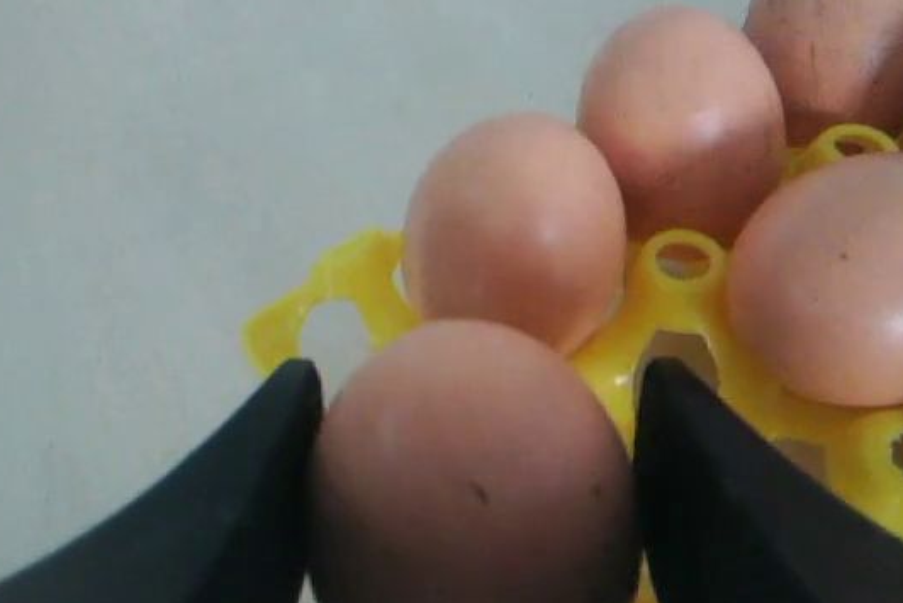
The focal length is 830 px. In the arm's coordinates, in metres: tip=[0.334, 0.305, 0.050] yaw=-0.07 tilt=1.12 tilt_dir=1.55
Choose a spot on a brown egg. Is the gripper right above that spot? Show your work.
Brown egg: pixel (472, 488)
Going straight down, the gripper lands at: (485, 417)
Gap right in the image ≈ 0.000 m
Gap up in the image ≈ -0.019 m
Image right, in the arm's axes = (cos(yaw), sin(yaw)) = (cos(-0.07), sin(-0.07)) = (0.998, -0.070)
Image up, in the arm's axes = (-sin(yaw), cos(yaw)) = (0.070, 0.998)
Move = gap right * image right + gap up * image up = 0.000 * (0.998, -0.070) + (-0.019) * (0.070, 0.998) = (-0.001, -0.019) m
Goal = tip + move = (0.334, 0.305) + (-0.001, -0.019) = (0.333, 0.286) m
Length of the move = sqrt((-0.001)^2 + (-0.019)^2) = 0.019 m
Lined up (within 0.02 m)? 0.019 < 0.02, so yes
